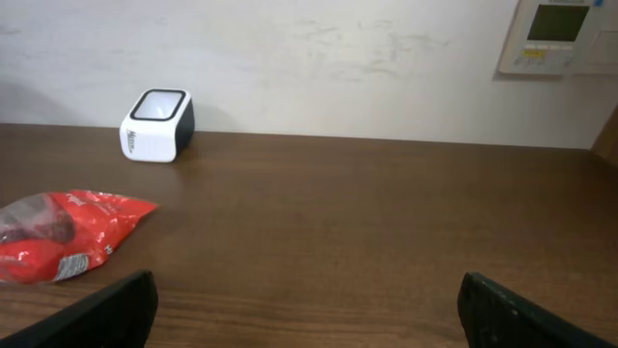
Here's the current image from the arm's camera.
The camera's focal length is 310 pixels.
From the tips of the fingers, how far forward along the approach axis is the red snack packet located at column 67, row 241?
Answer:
17.2 centimetres
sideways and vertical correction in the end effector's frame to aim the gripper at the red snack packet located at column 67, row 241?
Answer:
23.2 centimetres to the left; 11.4 centimetres down
